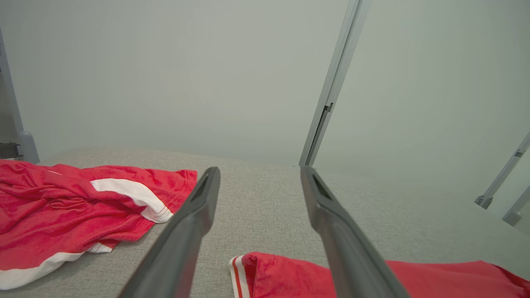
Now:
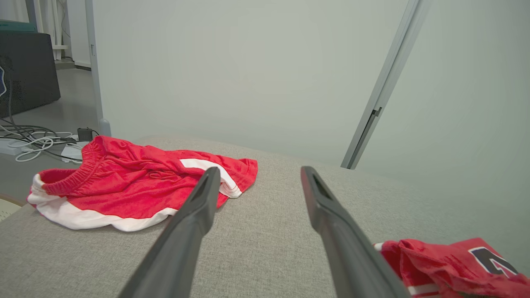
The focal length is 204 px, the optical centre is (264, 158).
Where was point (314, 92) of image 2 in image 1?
[265, 90]
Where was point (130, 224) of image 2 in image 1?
[11, 278]
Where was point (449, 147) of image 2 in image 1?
[397, 138]
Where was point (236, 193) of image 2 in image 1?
[165, 216]
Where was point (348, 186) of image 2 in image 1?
[300, 189]
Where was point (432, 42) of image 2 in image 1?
[375, 37]
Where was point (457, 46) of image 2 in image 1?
[399, 40]
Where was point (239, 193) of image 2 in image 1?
[169, 215]
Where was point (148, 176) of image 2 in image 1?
[48, 206]
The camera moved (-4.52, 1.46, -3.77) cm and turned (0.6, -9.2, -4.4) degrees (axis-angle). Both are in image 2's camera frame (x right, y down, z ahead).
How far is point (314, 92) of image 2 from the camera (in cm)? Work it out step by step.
Same point in image 1: (265, 90)
Lens distortion: small
Corrected for the turn = (265, 90) rotated by (-0.6, 9.2, 4.4) degrees = (303, 93)
Disparity in x = 303 - 314 = -11 px
Pixels from centre = 303 - 264 = 39 px
Depth = (focal length * move right - pixels from centre * move ahead) / disparity = (204 * (-4.52) - 39 * (-3.77)) / (-11) = (-922.08 - (-147.03)) / (-11) = -775.05 / (-11) = 70.5 cm
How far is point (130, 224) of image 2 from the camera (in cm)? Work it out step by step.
Same point in image 1: (11, 278)
Lens distortion: too large to triangulate
Estimated depth: about 22.8 cm
